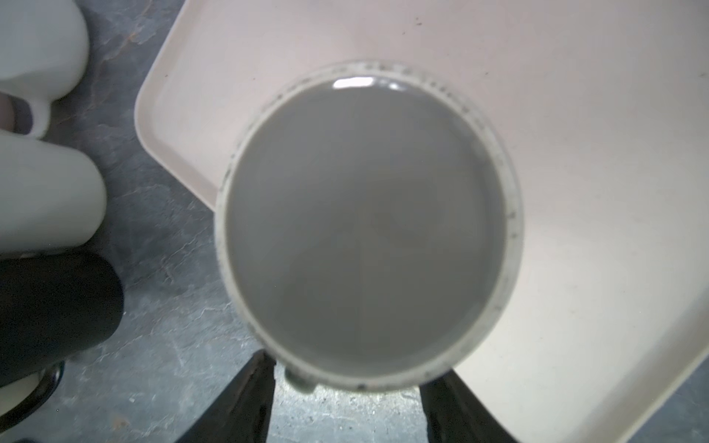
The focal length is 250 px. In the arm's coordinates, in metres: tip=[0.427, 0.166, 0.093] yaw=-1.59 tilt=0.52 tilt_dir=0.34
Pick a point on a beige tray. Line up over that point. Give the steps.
Beige tray: at (587, 77)
Going straight down, the gripper lands at: (366, 298)
Offset right in the picture ~ 0.132 m
Offset up in the picture ~ 0.129 m
Picture right, in the arm's axes = (cos(yaw), sin(yaw)) = (cos(-1.59), sin(-1.59)) = (-0.019, -1.000)
Picture up, in the arm's axes = (-sin(yaw), cos(yaw)) = (1.000, -0.019)
Move = offset right * picture right + offset up * picture up = 0.132 * (-0.019, -1.000) + 0.129 * (1.000, -0.019) = (0.126, -0.134) m
New position = tip + move = (0.427, 0.166) + (0.126, -0.134) = (0.553, 0.032) m
Distance to move = sqrt(0.126**2 + (-0.134)**2) = 0.184 m
Lined up already (within 0.02 m)? 0.184 >= 0.02, so no
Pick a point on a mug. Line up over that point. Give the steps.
Mug: at (57, 63)
Going straight down, the gripper lands at: (366, 298)
Offset right in the picture ~ -0.245 m
Offset up in the picture ~ 0.172 m
Picture right, in the arm's axes = (cos(yaw), sin(yaw)) = (cos(-1.59), sin(-1.59)) = (-0.019, -1.000)
Picture up, in the arm's axes = (-sin(yaw), cos(yaw)) = (1.000, -0.019)
Move = offset right * picture right + offset up * picture up = -0.245 * (-0.019, -1.000) + 0.172 * (1.000, -0.019) = (0.177, 0.242) m
New position = tip + move = (0.427, 0.166) + (0.177, 0.242) = (0.604, 0.408) m
Distance to move = sqrt(0.177**2 + 0.242**2) = 0.300 m
Lined up already (within 0.02 m)? 0.300 >= 0.02, so no
